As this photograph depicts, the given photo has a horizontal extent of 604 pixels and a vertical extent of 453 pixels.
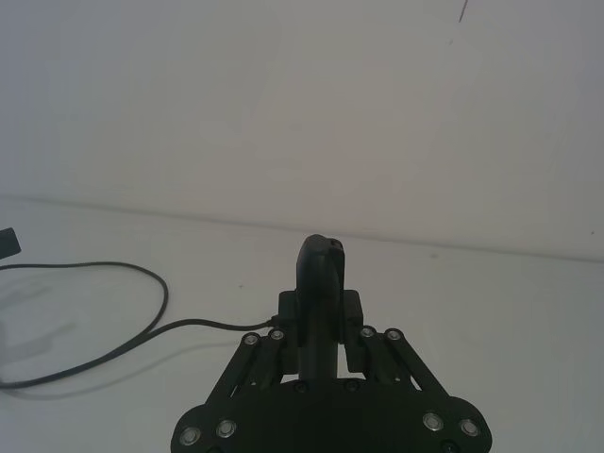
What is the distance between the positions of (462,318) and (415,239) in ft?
0.594

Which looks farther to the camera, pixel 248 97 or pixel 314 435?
pixel 248 97

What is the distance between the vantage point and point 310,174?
552 mm

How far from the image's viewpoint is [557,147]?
0.480 meters

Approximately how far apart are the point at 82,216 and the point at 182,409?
0.452 metres

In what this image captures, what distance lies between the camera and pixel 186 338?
0.369 metres

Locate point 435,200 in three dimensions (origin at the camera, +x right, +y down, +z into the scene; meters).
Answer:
(0.192, -0.036, 0.536)

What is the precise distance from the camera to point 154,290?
438mm

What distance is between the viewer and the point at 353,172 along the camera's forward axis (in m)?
0.539

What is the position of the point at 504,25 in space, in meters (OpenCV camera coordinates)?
(0.237, -0.236, 0.432)

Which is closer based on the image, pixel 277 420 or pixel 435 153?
pixel 277 420

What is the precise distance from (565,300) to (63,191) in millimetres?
784

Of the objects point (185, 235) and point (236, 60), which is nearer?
point (236, 60)

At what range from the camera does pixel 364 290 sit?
44.4 centimetres

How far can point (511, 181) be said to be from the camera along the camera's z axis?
0.508 meters

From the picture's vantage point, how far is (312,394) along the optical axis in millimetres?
106

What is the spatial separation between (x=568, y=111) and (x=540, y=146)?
0.050 m

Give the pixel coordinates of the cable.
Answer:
(167,293)
